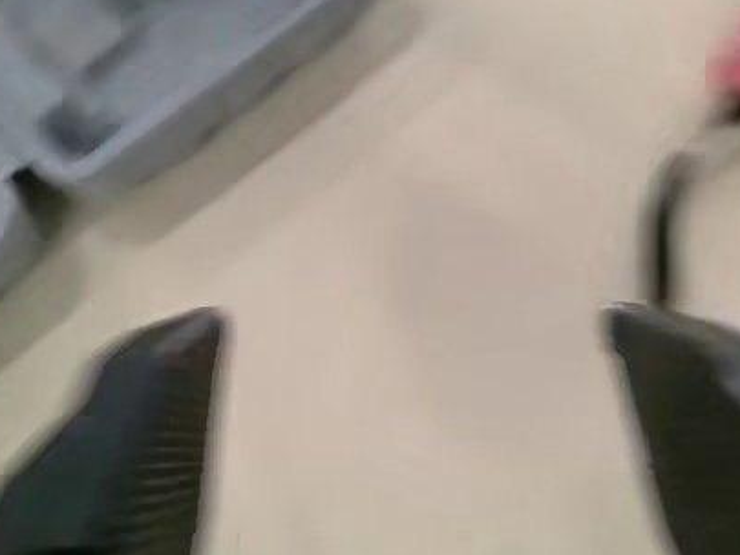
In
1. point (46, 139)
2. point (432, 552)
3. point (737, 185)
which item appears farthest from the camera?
point (46, 139)

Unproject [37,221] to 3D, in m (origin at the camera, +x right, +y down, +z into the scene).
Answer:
(-0.096, -0.016, 0.203)

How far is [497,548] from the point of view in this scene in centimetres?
14.9

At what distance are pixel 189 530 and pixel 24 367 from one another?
12.6 cm

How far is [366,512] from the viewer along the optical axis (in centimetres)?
15.6

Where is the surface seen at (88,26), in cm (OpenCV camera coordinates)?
(-9.1, -8.1, 22.7)

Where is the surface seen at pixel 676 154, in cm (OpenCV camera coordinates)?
(7.8, -3.1, 18.1)

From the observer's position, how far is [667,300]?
0.544 ft

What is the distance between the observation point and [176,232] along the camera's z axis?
7.67 inches

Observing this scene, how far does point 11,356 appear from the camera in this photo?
0.19m

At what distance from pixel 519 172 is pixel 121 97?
0.394 ft

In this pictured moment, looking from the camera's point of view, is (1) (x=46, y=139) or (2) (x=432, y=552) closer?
(2) (x=432, y=552)

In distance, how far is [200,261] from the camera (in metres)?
0.19

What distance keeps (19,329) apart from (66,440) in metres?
0.14

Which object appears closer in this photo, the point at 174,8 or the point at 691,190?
the point at 691,190

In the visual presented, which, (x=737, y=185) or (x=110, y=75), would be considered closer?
(x=737, y=185)

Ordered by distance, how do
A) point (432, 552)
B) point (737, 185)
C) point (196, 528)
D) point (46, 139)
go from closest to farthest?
point (196, 528), point (432, 552), point (737, 185), point (46, 139)

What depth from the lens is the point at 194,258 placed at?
19.1 centimetres

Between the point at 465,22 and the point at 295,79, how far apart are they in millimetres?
53

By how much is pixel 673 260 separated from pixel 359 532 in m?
0.10

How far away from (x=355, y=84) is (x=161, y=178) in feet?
0.20

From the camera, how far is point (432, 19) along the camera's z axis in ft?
0.69

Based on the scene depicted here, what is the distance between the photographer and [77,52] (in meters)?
0.22
